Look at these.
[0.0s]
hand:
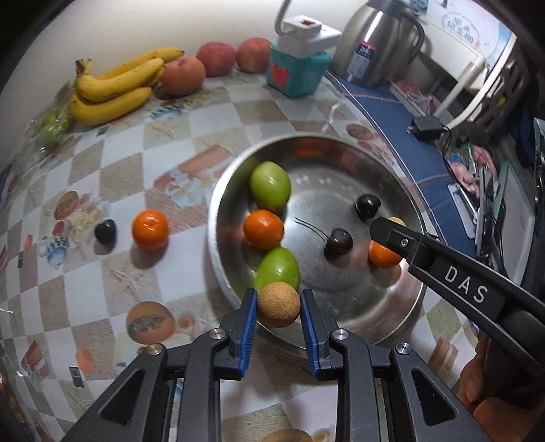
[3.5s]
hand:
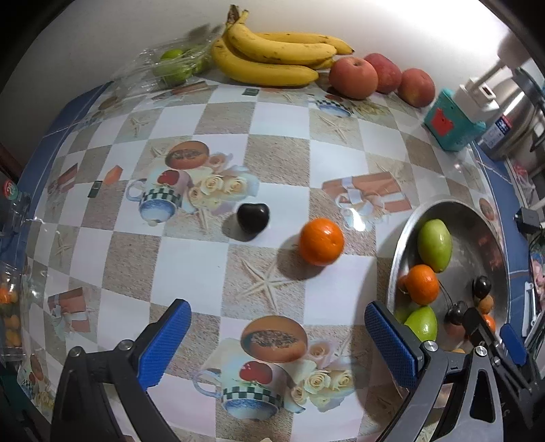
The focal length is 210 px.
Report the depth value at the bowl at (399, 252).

147 mm

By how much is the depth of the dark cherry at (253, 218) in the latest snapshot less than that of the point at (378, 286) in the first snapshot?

42 mm

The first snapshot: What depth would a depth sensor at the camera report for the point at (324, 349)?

68 mm

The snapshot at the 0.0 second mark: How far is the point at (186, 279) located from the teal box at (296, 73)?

315 mm

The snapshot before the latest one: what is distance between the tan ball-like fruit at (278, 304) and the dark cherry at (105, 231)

182 mm

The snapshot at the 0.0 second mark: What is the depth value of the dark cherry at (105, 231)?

155 mm

